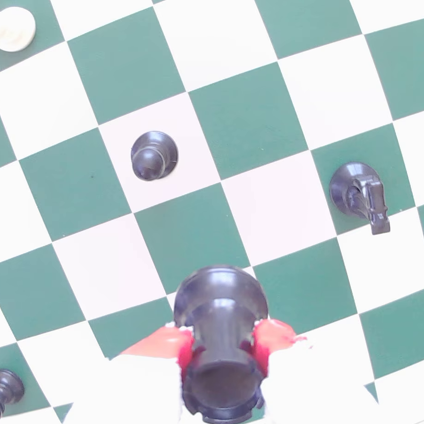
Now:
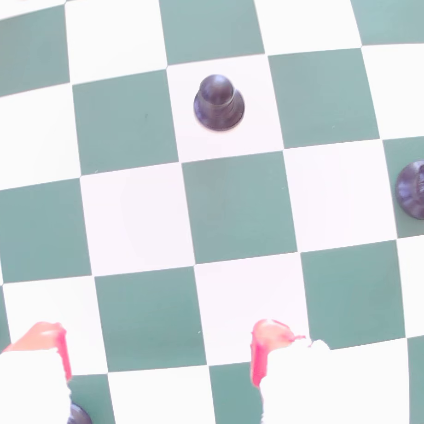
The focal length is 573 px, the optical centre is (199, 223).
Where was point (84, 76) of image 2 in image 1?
[26, 149]
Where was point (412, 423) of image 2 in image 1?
[376, 376]
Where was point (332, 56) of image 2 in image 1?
[250, 79]
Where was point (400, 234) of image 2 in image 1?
[339, 231]
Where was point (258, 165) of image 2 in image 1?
[201, 199]
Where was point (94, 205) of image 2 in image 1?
[71, 262]
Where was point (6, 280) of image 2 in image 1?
[18, 337]
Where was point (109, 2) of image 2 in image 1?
[27, 68]
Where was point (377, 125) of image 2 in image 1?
[304, 137]
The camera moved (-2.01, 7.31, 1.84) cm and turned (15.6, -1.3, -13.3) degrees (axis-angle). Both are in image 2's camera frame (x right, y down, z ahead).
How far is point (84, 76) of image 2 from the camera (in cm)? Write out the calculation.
Same point in image 1: (26, 149)
Lens distortion: too large to triangulate
Estimated depth ≈ 20.9 cm
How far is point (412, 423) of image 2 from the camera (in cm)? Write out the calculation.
Same point in image 1: (376, 376)
Lens distortion: too large to triangulate
Estimated depth ≈ 19.5 cm
